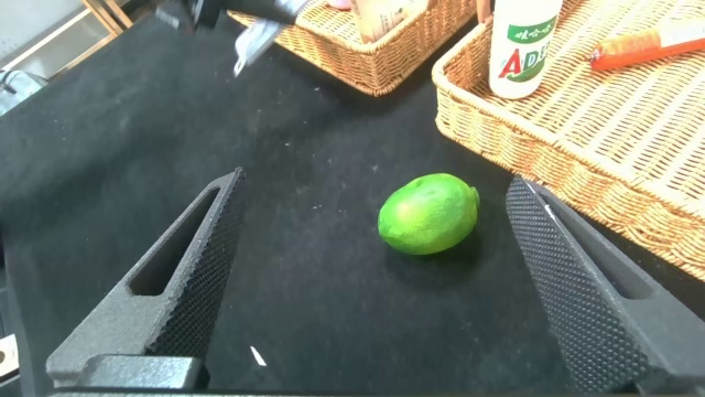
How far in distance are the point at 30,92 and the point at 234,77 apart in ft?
5.158

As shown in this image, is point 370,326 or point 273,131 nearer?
point 370,326

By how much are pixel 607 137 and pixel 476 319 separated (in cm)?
20.6

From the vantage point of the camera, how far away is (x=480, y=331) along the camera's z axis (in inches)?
10.75

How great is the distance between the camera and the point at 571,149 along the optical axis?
255 mm

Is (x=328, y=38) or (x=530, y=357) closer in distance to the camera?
(x=530, y=357)

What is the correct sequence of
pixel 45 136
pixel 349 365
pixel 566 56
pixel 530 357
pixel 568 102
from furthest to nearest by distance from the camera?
pixel 45 136 → pixel 566 56 → pixel 568 102 → pixel 349 365 → pixel 530 357

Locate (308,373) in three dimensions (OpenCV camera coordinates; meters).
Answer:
(-0.033, 0.139, 0.290)

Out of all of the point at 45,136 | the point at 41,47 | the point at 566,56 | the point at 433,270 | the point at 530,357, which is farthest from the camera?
the point at 41,47

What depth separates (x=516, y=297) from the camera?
0.279m

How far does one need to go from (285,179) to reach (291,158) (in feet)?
0.097

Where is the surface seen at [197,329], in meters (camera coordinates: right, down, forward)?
(-0.036, 0.030, 0.085)

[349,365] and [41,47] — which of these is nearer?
[349,365]

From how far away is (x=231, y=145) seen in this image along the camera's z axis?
1.489ft

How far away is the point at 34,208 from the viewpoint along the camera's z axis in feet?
1.602

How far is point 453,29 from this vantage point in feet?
1.469

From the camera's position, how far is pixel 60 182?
50.2cm

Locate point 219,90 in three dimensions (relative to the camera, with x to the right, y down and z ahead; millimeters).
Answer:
(-189, -162, 519)

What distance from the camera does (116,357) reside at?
6.3 centimetres

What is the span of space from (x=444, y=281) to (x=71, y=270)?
421 mm

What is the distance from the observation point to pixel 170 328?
0.072m

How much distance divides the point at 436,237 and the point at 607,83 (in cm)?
24.8

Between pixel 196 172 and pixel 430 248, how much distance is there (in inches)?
12.18
